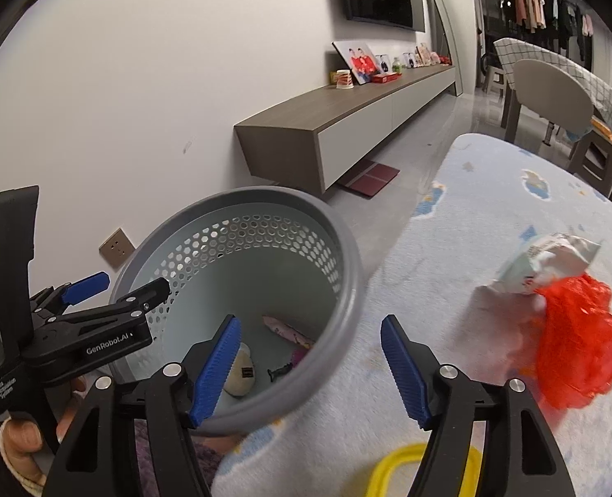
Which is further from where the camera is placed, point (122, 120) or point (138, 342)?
point (122, 120)

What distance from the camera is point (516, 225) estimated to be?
21.5cm

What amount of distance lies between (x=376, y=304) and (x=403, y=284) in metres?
0.031

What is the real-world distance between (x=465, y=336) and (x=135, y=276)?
1.113 ft

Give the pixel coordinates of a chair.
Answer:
(551, 100)

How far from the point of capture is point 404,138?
4.411 feet

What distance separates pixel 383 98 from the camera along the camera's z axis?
80.8 centimetres

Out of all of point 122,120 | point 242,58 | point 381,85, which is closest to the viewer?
point 122,120

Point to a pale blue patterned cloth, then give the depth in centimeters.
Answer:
[474,211], 23.9 centimeters

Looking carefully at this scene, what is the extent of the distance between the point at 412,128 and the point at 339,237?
163.7 centimetres

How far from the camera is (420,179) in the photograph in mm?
1034

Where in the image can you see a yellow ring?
(395,475)

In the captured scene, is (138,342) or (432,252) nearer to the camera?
(138,342)

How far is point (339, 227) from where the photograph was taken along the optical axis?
0.717 ft

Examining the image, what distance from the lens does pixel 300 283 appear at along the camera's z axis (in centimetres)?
34.7

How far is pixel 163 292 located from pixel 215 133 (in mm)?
679

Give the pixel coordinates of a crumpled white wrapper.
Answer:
(543,260)

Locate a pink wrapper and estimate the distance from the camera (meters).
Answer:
(286, 331), 0.410 meters

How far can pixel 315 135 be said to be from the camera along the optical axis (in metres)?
0.597

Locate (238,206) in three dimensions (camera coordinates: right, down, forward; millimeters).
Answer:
(-84, -52, 306)

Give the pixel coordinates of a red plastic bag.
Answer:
(577, 343)

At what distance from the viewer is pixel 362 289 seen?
18.2 cm

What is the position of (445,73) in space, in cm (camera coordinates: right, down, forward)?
(118.9, -153.9, 154.9)
